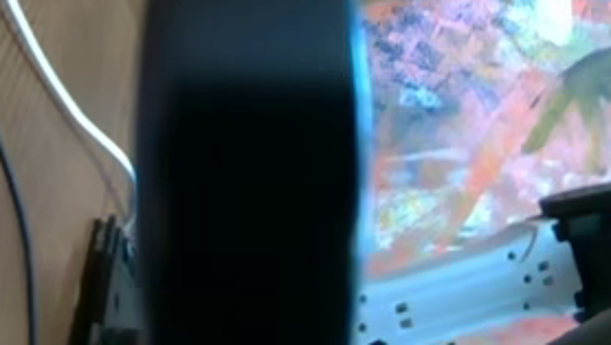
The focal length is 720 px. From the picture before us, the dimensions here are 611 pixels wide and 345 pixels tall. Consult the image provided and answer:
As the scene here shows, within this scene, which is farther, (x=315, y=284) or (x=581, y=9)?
(x=581, y=9)

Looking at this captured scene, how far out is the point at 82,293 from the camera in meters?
0.564

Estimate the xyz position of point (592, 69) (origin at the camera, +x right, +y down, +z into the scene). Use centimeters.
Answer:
(42.0, -15.5, 108.0)

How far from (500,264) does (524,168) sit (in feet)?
2.327

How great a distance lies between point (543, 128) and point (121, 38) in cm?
66.3

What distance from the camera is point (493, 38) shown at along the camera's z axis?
1.035 m

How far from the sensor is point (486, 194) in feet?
3.951

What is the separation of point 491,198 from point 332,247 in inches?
47.22

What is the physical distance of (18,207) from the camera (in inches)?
19.53

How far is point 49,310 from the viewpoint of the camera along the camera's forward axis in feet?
1.669

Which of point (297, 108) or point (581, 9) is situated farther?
point (581, 9)

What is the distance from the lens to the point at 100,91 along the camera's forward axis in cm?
72.3

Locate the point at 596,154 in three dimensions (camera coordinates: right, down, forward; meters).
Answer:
(0.456, -0.032, 1.173)

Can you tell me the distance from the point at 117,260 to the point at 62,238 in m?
0.059

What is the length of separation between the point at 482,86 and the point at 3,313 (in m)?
0.810

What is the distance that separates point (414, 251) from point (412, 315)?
78.0cm

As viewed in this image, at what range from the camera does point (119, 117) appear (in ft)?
2.520

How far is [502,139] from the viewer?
1142 millimetres

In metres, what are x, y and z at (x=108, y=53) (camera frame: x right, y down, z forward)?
(-0.223, -0.134, 0.785)

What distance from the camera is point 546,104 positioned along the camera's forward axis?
3.645ft
